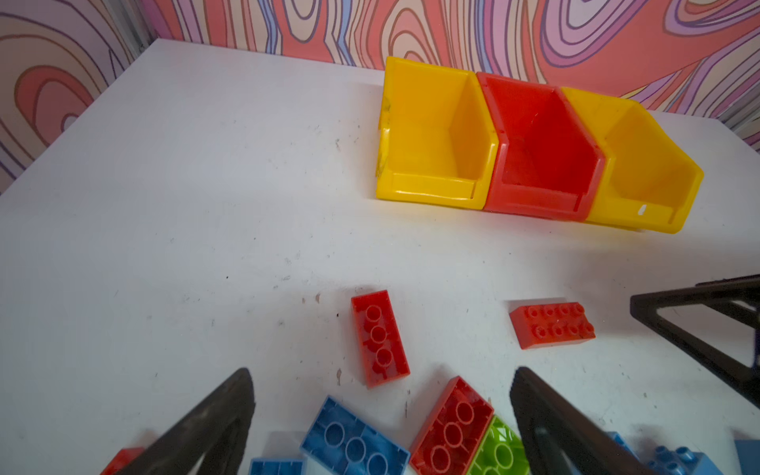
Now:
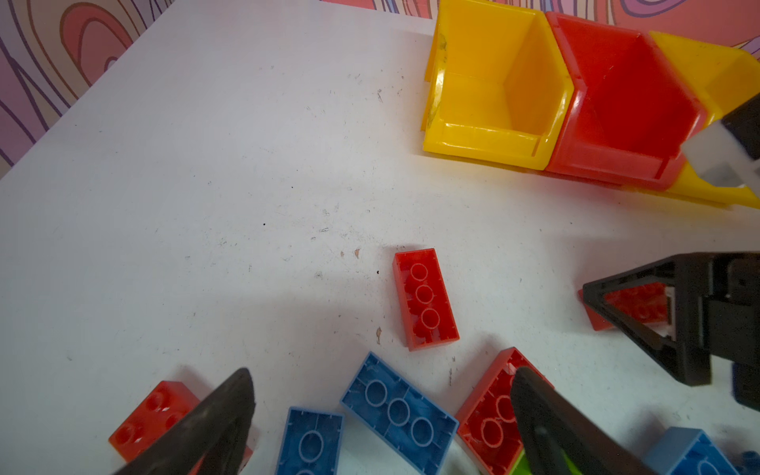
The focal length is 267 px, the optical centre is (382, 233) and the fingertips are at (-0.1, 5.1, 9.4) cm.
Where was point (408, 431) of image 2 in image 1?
[364, 467]
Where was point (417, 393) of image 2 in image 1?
[372, 430]
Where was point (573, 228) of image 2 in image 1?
[511, 258]
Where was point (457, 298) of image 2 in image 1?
[410, 334]
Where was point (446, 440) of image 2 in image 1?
[399, 471]
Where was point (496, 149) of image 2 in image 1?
[439, 193]
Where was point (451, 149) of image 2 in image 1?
[401, 195]
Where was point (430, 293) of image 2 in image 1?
[384, 332]
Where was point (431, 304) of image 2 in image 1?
[385, 342]
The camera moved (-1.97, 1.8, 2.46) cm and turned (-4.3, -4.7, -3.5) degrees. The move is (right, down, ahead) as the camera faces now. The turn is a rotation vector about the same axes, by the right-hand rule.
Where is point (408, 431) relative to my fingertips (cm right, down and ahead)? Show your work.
Same point in image 1: (364, 467)
Lens distortion: small
Corrected for the turn = (364, 467) rotated by (4.3, 4.7, 3.5) degrees = (374, 432)
Shift in x = 374 − 408 = -34 px
Pixels from centre = 374 − 382 = -8 px
Depth = (focal length × move right − pixels from centre × move ahead) ÷ shift = (267 × (-1.97) − (-8) × 2.46) ÷ (-34) = (-525.99 − (-19.68)) ÷ (-34) = -506.31 ÷ (-34) = 14.9 cm
Right of the camera ≈ 1.4 cm
Down from the camera ≈ 10.4 cm
Offset = (right, down, depth) − fingertips = (1.4, 10.4, 14.9) − (-0.1, 5.1, 9.4) = (1.5, 5.3, 5.5) cm
Between the fingers? no
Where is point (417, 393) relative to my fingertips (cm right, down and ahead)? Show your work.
Same point in image 1: (372, 430)
Lens distortion: small
Corrected for the turn = (372, 430) rotated by (4.3, 4.7, 3.5) degrees = (383, 400)
Shift in x = 383 − 417 = -34 px
Pixels from centre = 383 − 382 = 1 px
Depth = (focal length × move right − pixels from centre × move ahead) ÷ shift = (267 × (-1.97) − 1 × 2.46) ÷ (-34) = (-525.99 − 2.46) ÷ (-34) = -528.45 ÷ (-34) = 15.5 cm
Right of the camera ≈ 2.0 cm
Down from the camera ≈ 8.7 cm
Offset = (right, down, depth) − fingertips = (2.0, 8.7, 15.5) − (-0.1, 5.1, 9.4) = (2.1, 3.6, 6.1) cm
Between the fingers? no
